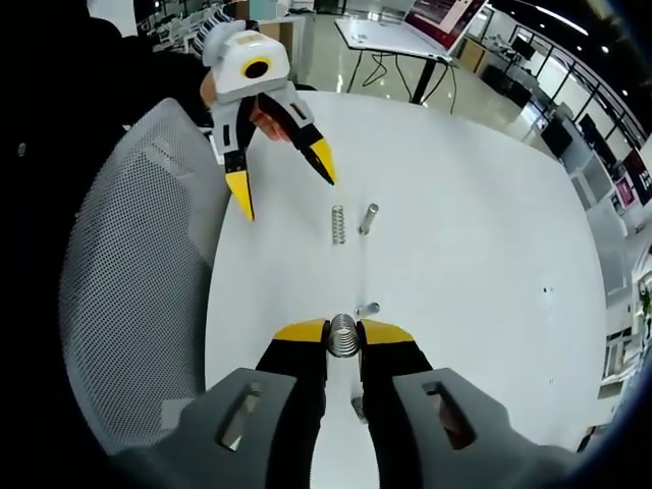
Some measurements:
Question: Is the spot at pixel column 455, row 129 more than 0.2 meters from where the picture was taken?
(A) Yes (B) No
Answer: A

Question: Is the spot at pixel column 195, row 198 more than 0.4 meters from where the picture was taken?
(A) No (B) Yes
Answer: A

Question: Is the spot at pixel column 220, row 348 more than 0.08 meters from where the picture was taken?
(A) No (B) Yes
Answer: B

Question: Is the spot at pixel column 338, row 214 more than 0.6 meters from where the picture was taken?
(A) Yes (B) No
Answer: B

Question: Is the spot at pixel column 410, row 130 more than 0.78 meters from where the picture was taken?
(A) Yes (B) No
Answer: B

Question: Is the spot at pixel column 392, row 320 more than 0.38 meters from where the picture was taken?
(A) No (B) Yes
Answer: A

